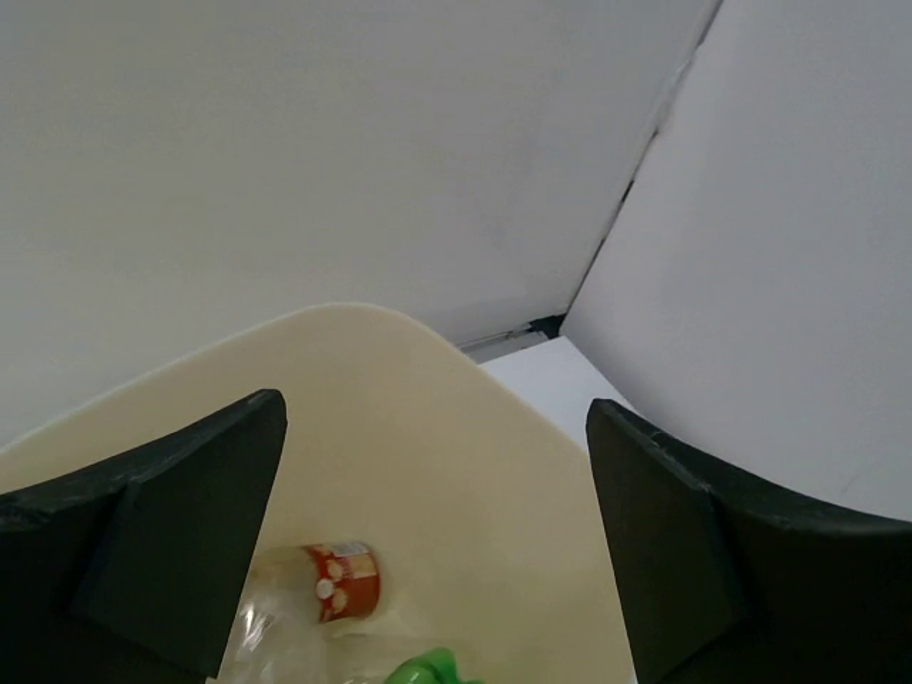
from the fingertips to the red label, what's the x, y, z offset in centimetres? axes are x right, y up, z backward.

(-6.4, -13.8, -21.0)

